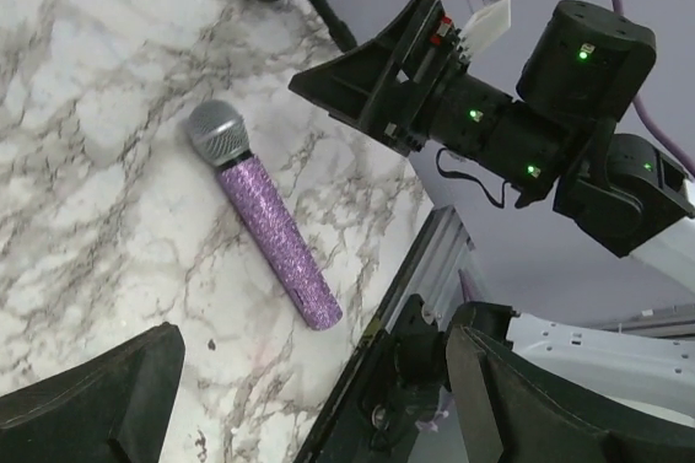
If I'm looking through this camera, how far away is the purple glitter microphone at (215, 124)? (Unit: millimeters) around 408 mm
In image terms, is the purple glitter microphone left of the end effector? yes
